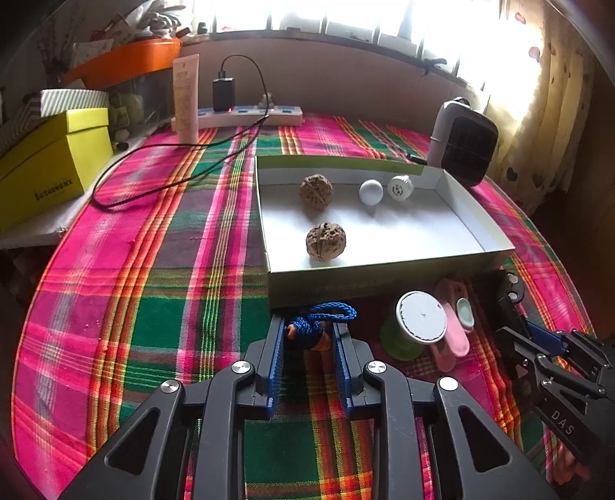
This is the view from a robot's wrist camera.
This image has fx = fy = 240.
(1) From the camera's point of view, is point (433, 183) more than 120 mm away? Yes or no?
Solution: Yes
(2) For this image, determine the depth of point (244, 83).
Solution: 455 mm
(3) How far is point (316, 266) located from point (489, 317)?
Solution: 160 mm
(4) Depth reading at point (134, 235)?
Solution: 173 mm
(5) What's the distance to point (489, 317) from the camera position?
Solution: 158 mm
